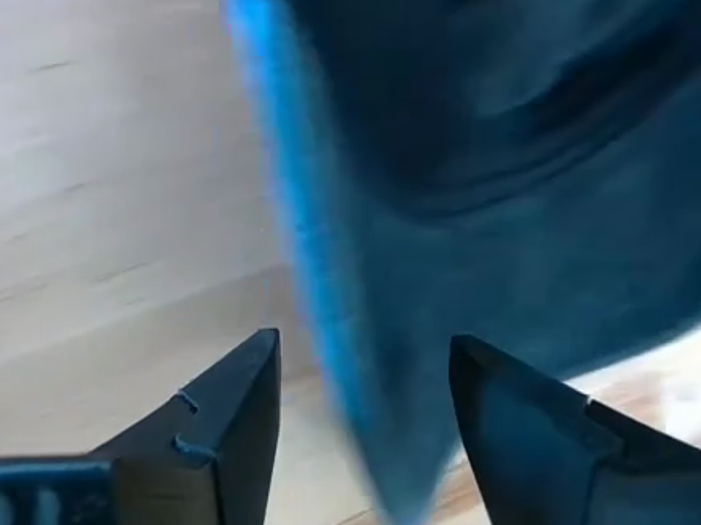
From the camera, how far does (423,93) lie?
0.159m

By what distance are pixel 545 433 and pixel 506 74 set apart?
0.424 feet

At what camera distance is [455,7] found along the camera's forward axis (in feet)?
0.520

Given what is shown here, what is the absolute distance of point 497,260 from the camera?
6.90 inches

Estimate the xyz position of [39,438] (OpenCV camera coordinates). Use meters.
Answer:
(-0.088, 0.050, 0.141)

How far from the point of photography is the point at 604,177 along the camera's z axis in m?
0.194

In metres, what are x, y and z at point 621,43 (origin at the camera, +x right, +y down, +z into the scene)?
(0.093, -0.075, 0.181)

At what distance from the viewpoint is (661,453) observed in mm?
62

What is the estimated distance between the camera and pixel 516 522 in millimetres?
80

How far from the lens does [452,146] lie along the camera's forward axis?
0.164 meters

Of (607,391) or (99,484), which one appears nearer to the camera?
(99,484)

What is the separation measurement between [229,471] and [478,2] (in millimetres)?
153

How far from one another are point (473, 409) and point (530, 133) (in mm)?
113

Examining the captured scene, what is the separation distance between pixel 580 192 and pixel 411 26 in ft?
0.281

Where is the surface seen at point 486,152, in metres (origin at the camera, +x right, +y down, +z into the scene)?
(0.043, -0.035, 0.169)

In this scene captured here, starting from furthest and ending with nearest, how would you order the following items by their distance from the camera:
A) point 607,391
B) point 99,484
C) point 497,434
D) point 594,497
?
point 607,391
point 497,434
point 594,497
point 99,484

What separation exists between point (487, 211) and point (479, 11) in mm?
62

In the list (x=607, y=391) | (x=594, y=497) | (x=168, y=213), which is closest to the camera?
(x=594, y=497)

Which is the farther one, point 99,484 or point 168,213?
point 168,213

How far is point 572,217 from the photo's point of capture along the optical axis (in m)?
0.190

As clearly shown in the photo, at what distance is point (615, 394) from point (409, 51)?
0.551 feet

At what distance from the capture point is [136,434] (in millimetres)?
61

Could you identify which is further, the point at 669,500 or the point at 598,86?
the point at 598,86
